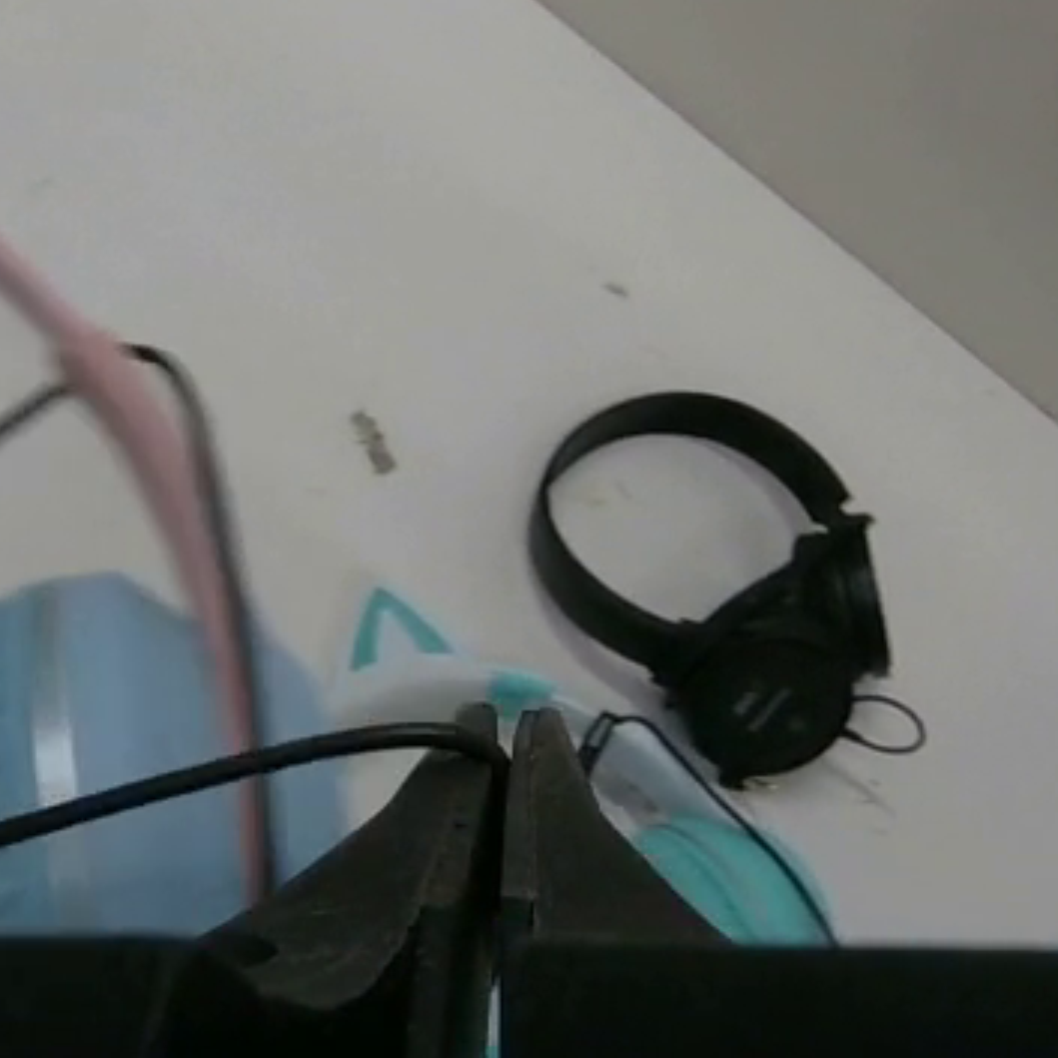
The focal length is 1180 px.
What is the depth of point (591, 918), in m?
0.08
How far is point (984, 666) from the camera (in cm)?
56.6
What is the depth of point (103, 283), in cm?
47.6
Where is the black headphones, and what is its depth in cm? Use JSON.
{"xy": [762, 672], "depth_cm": 45.0}
